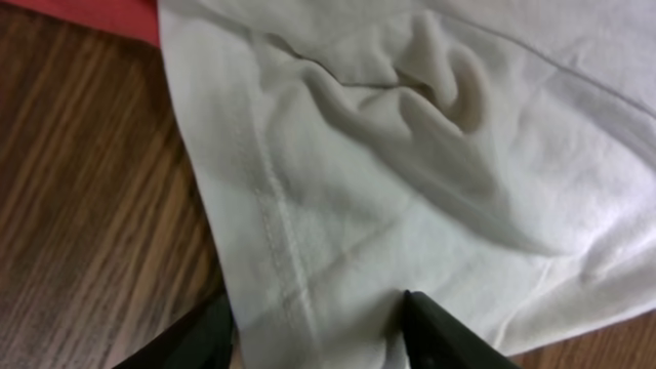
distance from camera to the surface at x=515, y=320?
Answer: Around 4.2 inches
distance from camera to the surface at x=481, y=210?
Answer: Around 3.7 inches
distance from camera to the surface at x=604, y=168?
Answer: Around 4.0 inches
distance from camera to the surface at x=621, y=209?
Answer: Around 4.1 inches
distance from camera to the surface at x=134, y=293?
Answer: Around 3.7 inches
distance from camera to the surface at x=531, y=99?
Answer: Around 3.7 inches
